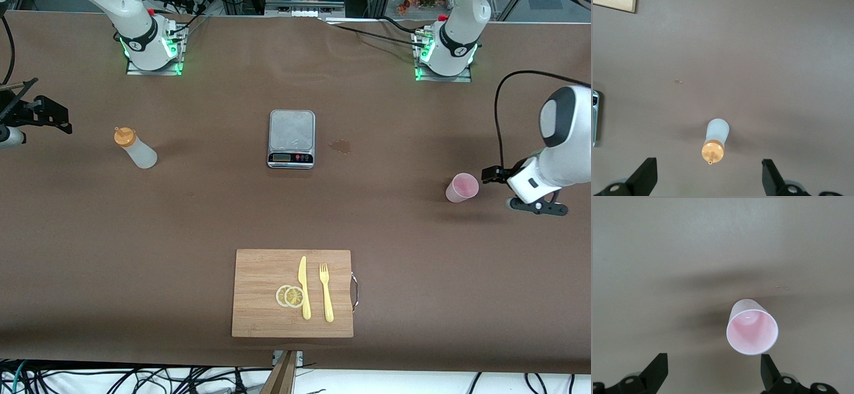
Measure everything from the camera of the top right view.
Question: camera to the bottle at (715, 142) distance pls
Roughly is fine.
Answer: 43 centimetres

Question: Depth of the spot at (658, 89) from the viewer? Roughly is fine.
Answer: 57 centimetres

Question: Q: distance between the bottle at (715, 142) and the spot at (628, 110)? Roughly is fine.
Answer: 34 centimetres

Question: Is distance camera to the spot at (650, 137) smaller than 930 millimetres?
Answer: yes

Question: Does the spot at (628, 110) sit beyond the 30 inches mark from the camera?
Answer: no

